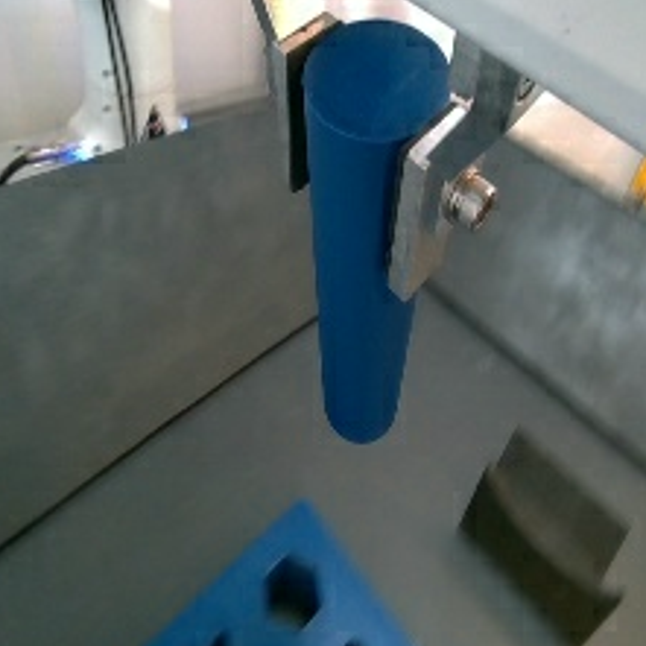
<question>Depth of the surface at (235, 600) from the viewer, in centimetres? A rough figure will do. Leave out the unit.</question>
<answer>33</answer>
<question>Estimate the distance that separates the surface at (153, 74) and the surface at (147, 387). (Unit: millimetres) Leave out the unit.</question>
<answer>310</answer>
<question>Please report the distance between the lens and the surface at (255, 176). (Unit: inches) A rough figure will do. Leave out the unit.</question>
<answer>21</answer>
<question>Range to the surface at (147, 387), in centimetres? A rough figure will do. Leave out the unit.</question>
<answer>45</answer>
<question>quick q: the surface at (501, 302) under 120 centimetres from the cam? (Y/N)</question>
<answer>Y</answer>
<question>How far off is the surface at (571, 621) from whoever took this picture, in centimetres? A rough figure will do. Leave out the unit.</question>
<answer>38</answer>
